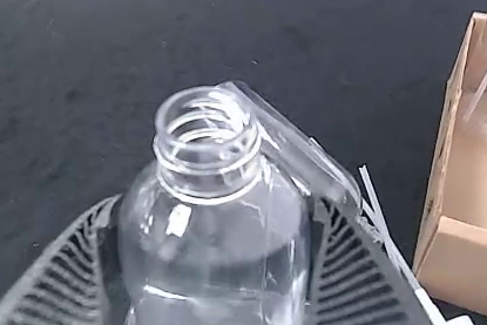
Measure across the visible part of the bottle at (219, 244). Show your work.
Physical size ≈ 4.0 cm
Edge pixels: (119, 244), (308, 244)
Size in the image = 308 − 119 = 189 px
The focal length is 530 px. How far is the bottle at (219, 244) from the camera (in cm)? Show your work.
Distance = focal length × physical size ÷ size in the image = 530 × 4.0 ÷ 189 = 11.2 cm
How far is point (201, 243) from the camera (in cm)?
10.6
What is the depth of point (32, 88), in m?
0.405
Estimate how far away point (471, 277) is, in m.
0.237
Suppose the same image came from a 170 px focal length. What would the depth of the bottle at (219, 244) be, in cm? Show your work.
Distance = focal length × physical size ÷ size in the image = 170 × 4.0 ÷ 189 = 3.6 cm
